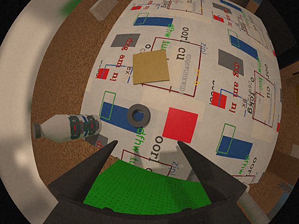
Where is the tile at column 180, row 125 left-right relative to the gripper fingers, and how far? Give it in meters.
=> Close to 0.082 m to the right.
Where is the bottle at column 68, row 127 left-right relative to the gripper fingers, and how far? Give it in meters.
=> Close to 0.177 m to the left.
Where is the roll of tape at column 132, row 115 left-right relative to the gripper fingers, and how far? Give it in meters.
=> Close to 0.040 m to the left.
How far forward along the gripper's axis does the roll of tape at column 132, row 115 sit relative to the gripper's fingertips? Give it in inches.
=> Estimated 4.7 in.
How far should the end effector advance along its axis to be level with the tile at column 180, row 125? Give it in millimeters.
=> Estimated 96 mm.
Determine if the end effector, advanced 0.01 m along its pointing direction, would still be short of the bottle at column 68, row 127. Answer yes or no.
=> Yes.
